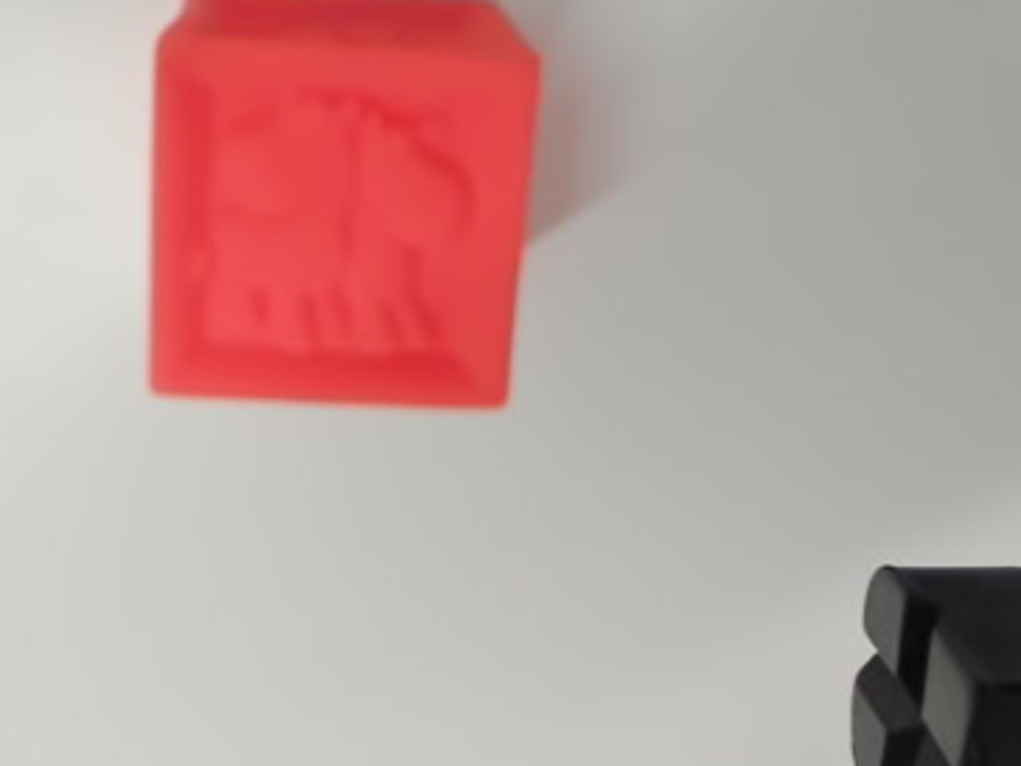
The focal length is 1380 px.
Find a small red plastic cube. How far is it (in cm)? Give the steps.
Position in the image: (343, 147)
Opposite edges: (154, 188), (524, 206)
Span in the image = √((524 - 154)² + (206 - 188)²) = 370 px
Physical span ≈ 5.5 cm
Distance from the camera = focal length × physical span / span in the image = 1380 × 5.5 / 370 = 20.5 cm
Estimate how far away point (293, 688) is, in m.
0.283
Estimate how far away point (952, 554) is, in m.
0.274
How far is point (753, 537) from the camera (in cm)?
27.3
